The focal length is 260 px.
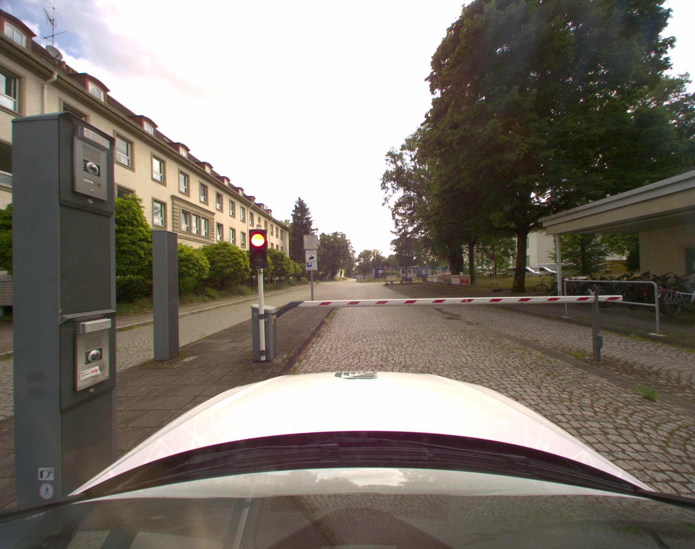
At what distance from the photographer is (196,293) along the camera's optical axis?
20412mm

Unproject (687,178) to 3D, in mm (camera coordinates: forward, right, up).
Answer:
(6705, 8634, 2401)

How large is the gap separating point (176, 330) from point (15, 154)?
849 cm

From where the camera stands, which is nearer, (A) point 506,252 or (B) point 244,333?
(B) point 244,333

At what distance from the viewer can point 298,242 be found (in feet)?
176

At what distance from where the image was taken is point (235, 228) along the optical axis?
1302 inches

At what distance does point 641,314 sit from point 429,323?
6.34 m

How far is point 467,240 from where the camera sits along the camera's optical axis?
26570mm

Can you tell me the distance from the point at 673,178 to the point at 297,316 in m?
11.3

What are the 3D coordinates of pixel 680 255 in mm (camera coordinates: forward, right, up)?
(10296, 12987, 703)

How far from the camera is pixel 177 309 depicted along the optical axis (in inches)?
548

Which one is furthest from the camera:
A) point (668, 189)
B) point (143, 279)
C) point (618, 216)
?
point (143, 279)

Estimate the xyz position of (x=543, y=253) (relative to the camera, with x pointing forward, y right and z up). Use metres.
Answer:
(49.61, 36.42, 3.70)

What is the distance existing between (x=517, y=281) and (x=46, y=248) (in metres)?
19.4

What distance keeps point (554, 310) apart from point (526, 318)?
1.46 metres

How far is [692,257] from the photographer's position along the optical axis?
11413mm

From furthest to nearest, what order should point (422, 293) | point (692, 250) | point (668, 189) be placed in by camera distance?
point (422, 293), point (692, 250), point (668, 189)

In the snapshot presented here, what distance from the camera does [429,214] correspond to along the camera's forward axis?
1704cm

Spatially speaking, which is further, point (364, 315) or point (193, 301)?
point (193, 301)

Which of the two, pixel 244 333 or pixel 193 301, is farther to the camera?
pixel 193 301

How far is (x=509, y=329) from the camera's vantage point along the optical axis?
24.6ft

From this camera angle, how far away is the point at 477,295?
16495 millimetres

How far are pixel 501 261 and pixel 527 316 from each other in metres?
35.0
